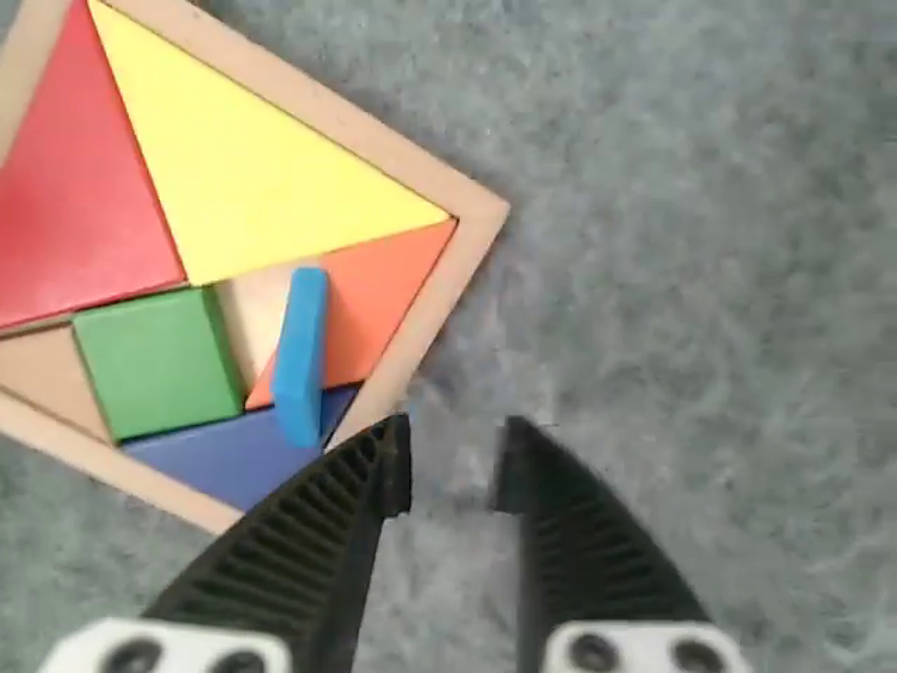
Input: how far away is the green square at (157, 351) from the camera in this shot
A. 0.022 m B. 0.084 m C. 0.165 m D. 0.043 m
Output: C
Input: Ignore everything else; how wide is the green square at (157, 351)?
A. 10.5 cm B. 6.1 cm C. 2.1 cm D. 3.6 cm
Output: D
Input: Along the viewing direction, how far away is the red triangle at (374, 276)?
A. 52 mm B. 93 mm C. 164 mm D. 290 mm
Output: C
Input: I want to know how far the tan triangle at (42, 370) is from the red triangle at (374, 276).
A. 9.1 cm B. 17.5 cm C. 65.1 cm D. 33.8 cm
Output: A
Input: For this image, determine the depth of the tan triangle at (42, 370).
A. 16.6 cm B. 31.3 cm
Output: A
